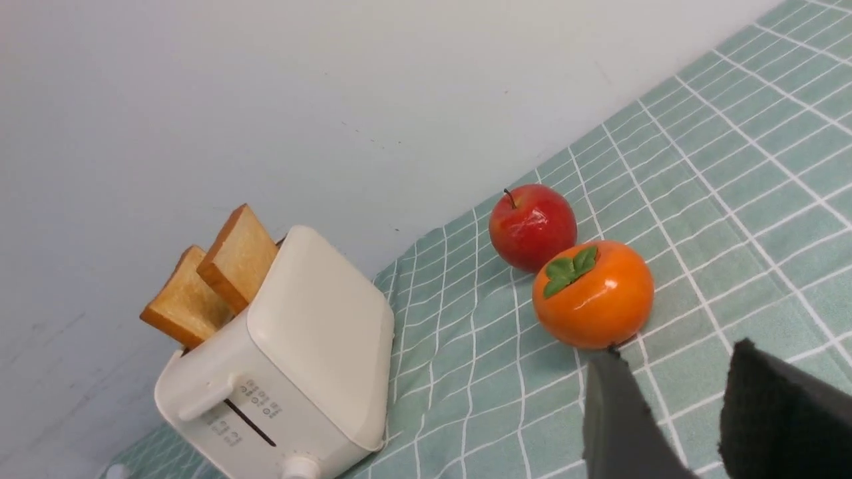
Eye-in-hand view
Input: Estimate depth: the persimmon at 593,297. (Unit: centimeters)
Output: About 39.7 centimeters.
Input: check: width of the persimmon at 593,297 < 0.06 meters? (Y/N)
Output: N.
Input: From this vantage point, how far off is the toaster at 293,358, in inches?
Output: About 18.4 inches.
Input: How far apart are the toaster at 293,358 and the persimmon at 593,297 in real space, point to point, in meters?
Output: About 0.232 meters.
